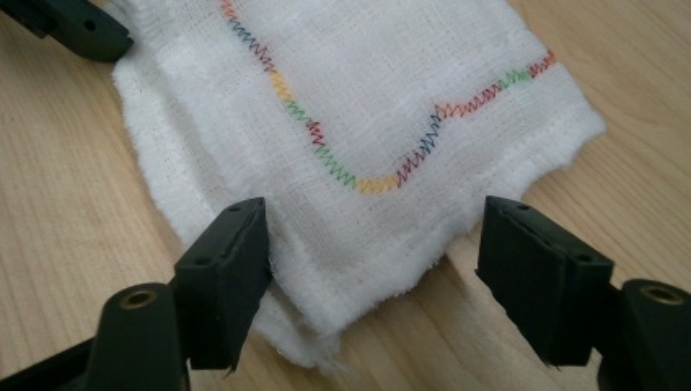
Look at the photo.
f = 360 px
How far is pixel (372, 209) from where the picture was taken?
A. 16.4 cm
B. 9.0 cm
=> B. 9.0 cm
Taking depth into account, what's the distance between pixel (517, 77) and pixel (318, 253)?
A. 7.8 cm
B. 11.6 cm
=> A. 7.8 cm
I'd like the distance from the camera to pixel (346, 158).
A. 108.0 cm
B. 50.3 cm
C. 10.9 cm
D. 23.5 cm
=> C. 10.9 cm
